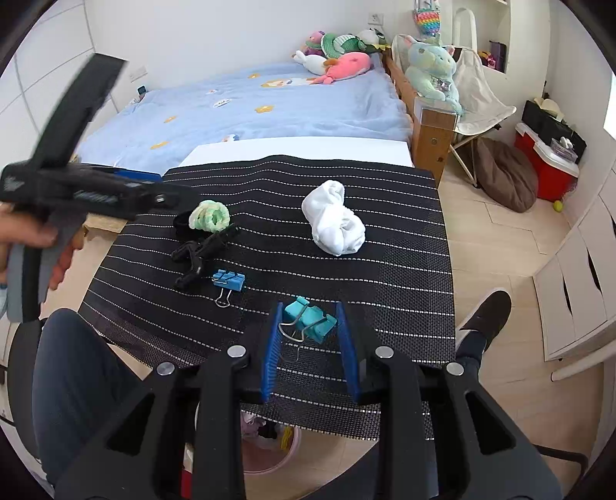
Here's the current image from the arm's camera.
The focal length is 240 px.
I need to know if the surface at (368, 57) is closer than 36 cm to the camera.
no

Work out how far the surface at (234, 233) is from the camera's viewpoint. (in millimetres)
220 mm

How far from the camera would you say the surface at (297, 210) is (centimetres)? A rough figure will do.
25 cm

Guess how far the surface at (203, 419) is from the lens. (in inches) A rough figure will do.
2 in

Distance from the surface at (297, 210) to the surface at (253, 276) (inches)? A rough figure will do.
3 in

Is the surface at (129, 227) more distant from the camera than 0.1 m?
yes

